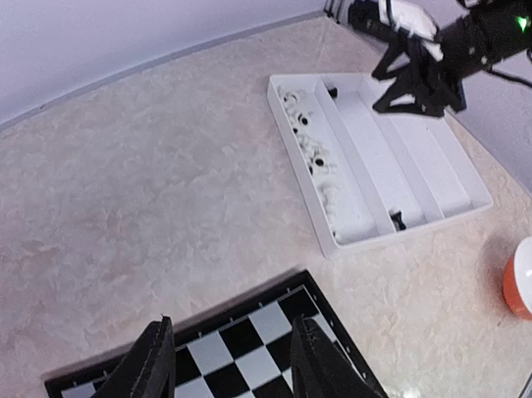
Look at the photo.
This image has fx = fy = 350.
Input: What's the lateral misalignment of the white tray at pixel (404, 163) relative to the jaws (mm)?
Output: right 243 millimeters
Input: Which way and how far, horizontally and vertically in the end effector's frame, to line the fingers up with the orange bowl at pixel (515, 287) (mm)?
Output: right 336 millimeters, down 171 millimeters
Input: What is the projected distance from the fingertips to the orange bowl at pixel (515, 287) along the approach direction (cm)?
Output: 13.1 centimeters
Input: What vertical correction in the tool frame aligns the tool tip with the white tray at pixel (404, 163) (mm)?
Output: down 104 millimeters
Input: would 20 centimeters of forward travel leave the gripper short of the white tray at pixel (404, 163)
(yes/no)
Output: yes
